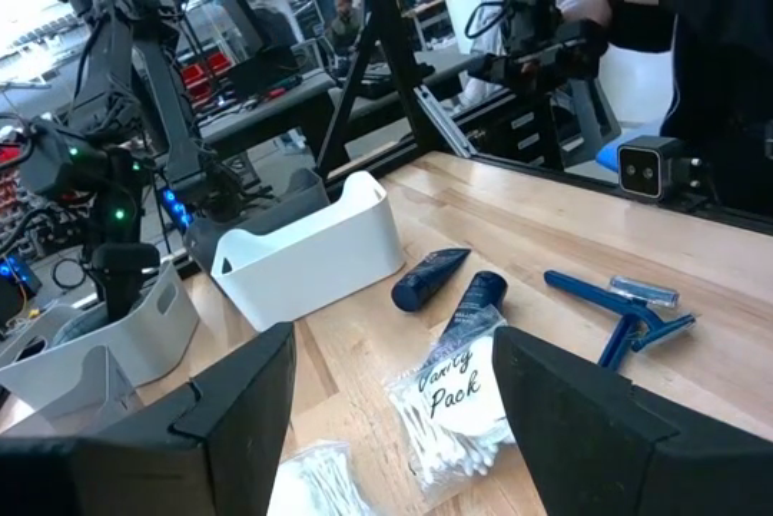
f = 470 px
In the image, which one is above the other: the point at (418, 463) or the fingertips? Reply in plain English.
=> The fingertips appear above the point at (418, 463) in the image.
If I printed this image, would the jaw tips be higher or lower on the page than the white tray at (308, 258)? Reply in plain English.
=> The jaw tips are lower in the image.
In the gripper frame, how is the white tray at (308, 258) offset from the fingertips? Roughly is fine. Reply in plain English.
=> Move 5 cm left, 9 cm down and 31 cm forward.
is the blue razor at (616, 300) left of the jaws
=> No
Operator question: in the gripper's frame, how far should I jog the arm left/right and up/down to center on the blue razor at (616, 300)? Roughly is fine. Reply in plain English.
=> You'd move 16 cm right and 7 cm down.
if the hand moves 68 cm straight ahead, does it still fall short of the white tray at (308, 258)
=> No
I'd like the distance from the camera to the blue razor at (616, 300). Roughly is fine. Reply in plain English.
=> Roughly 29 cm.
